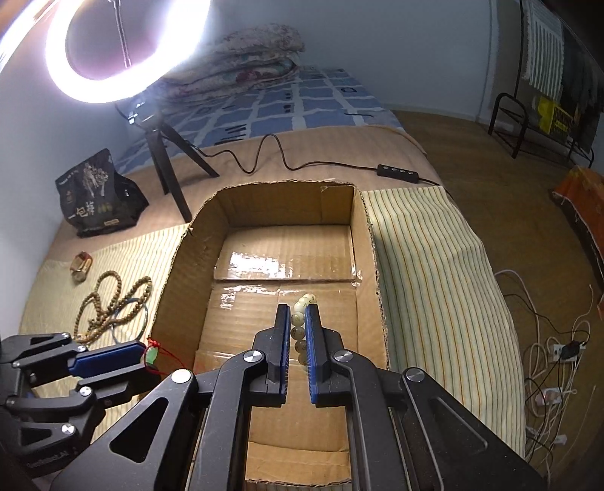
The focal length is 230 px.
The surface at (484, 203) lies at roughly 699 millimetres from the camera.
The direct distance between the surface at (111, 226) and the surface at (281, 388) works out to 455 millimetres.
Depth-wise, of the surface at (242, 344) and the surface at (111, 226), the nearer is the surface at (242, 344).
